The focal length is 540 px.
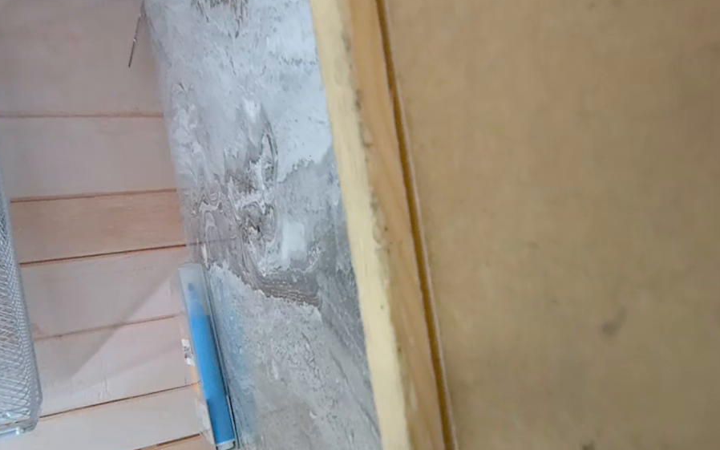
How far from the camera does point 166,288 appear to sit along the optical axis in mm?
579

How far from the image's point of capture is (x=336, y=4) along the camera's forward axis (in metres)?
0.107

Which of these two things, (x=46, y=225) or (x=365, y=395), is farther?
(x=46, y=225)

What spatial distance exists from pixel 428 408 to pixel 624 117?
0.061m

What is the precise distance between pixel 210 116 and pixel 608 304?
298mm

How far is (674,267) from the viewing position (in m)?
0.053

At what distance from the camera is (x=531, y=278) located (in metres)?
0.073

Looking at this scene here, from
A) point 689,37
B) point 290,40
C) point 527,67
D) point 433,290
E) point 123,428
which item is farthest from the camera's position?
point 123,428

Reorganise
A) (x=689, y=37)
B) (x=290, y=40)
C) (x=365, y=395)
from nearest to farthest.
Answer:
(x=689, y=37) → (x=365, y=395) → (x=290, y=40)

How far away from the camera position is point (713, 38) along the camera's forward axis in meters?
0.048

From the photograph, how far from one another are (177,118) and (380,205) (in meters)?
0.386

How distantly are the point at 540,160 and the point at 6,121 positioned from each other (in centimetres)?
59.4

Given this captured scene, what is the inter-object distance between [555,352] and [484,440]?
1.02 inches

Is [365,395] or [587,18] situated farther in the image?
[365,395]

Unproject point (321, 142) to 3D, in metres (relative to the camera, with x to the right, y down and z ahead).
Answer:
(-0.011, -0.023, 0.175)

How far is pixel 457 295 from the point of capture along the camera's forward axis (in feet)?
0.300

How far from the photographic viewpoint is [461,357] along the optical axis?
9.2 cm

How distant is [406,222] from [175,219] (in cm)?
53.0

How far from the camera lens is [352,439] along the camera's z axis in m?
0.181

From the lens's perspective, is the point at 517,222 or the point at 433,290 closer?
the point at 517,222

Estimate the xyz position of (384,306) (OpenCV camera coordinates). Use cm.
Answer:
(0.5, 1.5, 10.1)

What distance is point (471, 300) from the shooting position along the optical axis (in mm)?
88

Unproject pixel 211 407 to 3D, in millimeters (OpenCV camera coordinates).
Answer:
(-110, 130, 404)
